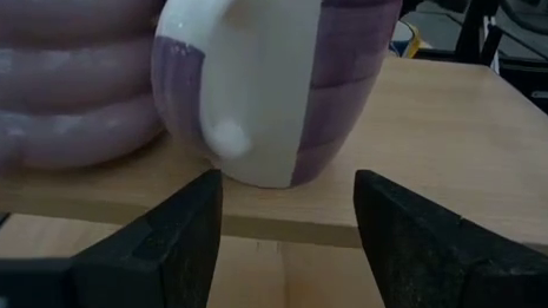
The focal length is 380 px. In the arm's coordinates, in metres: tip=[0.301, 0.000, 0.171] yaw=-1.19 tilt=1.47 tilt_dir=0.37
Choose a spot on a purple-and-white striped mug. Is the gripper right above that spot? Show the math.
Purple-and-white striped mug: at (277, 21)
Spot straight below the gripper: (284, 269)
Error right in the picture: about -0.009 m
Error up in the picture: about 0.022 m
Picture right, in the arm's axes = (cos(yaw), sin(yaw)) = (cos(-1.19), sin(-1.19)) = (0.372, -0.928)
Picture up, in the arm's axes = (-sin(yaw), cos(yaw)) = (0.928, 0.372)
Move = error right * picture right + error up * picture up = -0.009 * (0.372, -0.928) + 0.022 * (0.928, 0.372) = (0.017, 0.017) m
Target = tip + move = (0.301, 0.000) + (0.017, 0.017) = (0.318, 0.017) m
Length of the move = sqrt(0.017^2 + 0.017^2) = 0.024 m
Lined up (within 0.02 m)? 0.024 >= 0.02, so no
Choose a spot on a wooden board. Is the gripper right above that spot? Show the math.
Wooden board: at (450, 133)
Spot straight below the gripper: (284, 269)
Error right in the picture: about 0.098 m
Error up in the picture: about 0.099 m
Picture right, in the arm's axes = (cos(yaw), sin(yaw)) = (cos(-1.19), sin(-1.19)) = (0.372, -0.928)
Picture up, in the arm's axes = (-sin(yaw), cos(yaw)) = (0.928, 0.372)
Move = error right * picture right + error up * picture up = 0.098 * (0.372, -0.928) + 0.099 * (0.928, 0.372) = (0.128, -0.054) m
Target = tip + move = (0.301, 0.000) + (0.128, -0.054) = (0.429, -0.054) m
Length of the move = sqrt(0.128^2 + (-0.054)^2) = 0.139 m
Lined up (within 0.02 m)? 0.139 >= 0.02, so no
